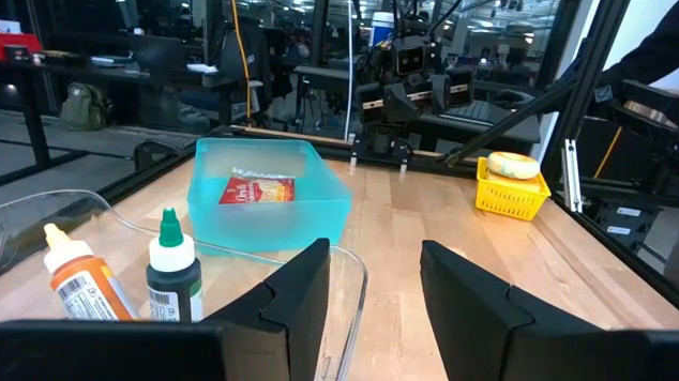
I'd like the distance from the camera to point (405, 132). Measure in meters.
Approximately 1.057 m.
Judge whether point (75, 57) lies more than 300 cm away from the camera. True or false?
false
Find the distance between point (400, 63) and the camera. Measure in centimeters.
Approximately 54.6 cm.
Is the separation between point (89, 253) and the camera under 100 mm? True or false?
false
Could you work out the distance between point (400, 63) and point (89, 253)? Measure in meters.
Around 0.473 m.
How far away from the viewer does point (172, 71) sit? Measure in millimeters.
2074 mm from the camera.
